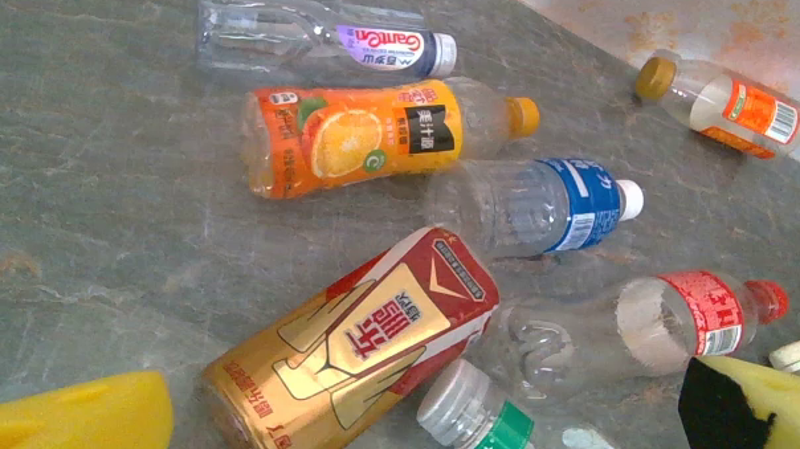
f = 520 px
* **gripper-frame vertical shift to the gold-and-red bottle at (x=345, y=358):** down: 3.4in
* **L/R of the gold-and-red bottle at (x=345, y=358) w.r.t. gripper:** left
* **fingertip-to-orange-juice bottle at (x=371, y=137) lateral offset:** left: 1.2in
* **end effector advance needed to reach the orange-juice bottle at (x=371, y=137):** 8.5in
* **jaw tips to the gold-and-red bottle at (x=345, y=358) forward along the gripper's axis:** 3.9in
